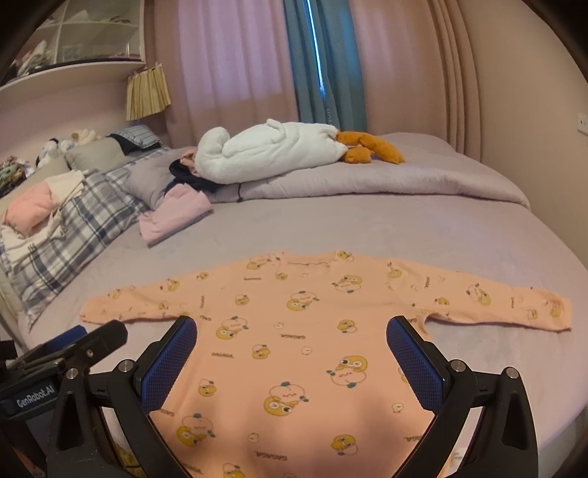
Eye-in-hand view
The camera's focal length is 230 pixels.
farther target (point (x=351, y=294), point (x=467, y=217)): Point (x=467, y=217)
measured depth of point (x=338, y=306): 31.0 centimetres
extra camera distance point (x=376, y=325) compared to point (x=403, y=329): 17.5 centimetres
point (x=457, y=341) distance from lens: 21.4 centimetres
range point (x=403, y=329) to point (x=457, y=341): 21.2 centimetres
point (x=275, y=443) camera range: 16.1 centimetres
